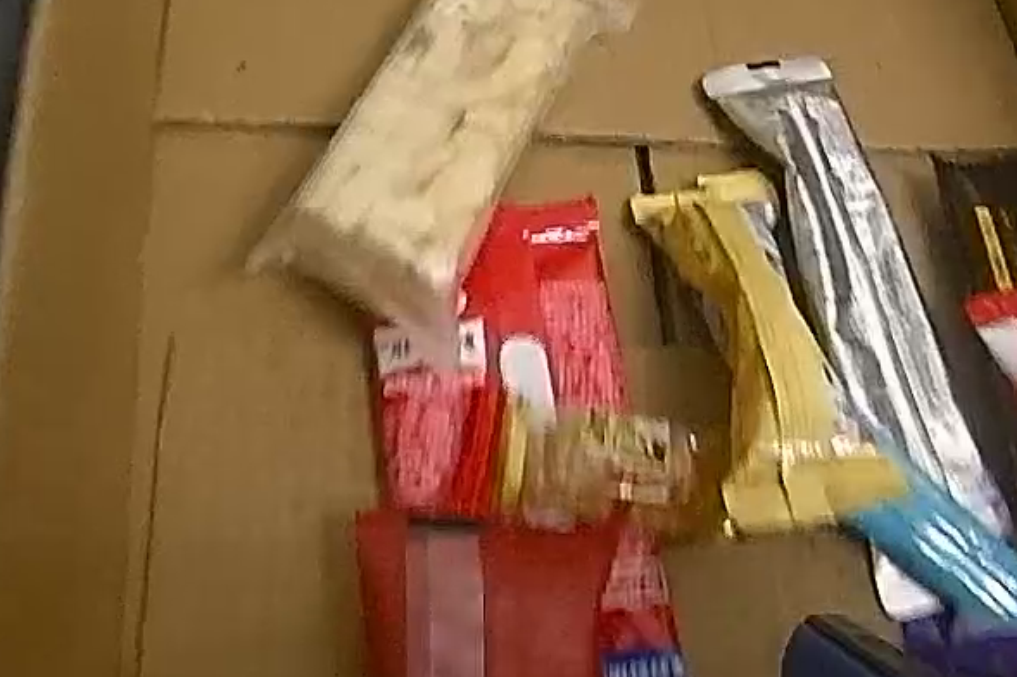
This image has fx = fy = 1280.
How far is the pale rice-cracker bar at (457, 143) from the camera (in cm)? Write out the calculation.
Actual size: about 4.1 cm
Endpoints: (363, 90), (513, 175)
Size in pixels = sqrt((513 - 363)^2 + (175 - 90)^2) = 172 px
Distance = focal length * actual size / size in pixels = 1280 * 4.1 / 172 = 30.5 cm
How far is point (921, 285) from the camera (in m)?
0.321
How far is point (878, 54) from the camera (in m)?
0.365
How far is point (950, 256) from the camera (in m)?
0.325
